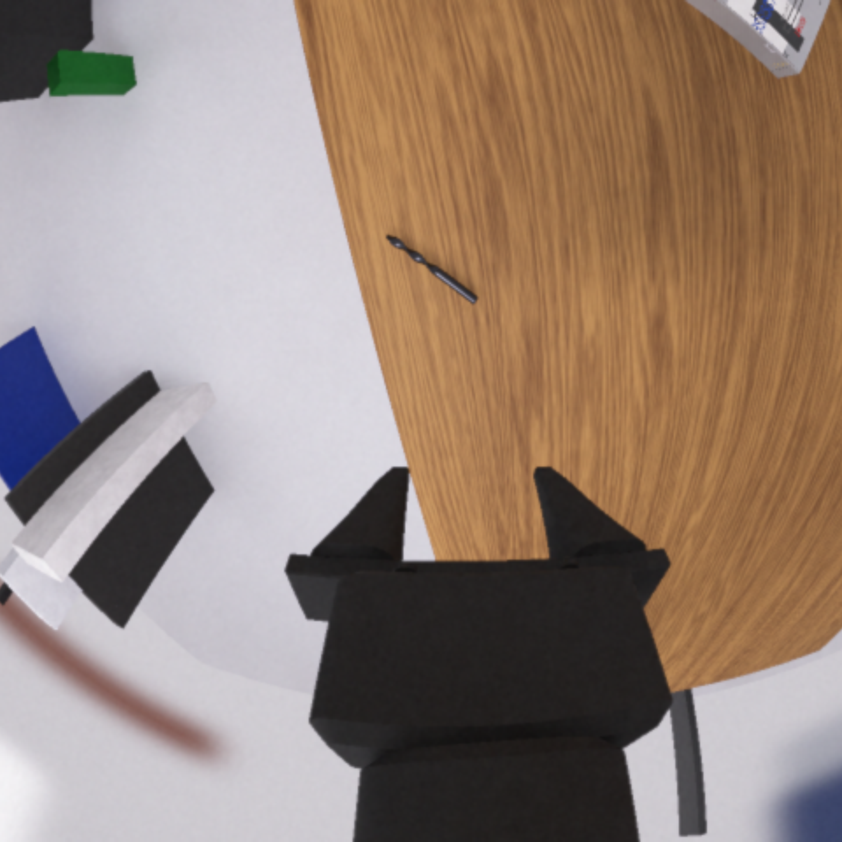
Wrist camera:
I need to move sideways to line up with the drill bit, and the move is 1.4 cm to the left.
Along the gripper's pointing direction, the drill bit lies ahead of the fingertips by 11.7 cm.
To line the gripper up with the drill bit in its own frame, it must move 4.1 cm up.
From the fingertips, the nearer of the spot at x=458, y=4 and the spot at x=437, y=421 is the spot at x=437, y=421.
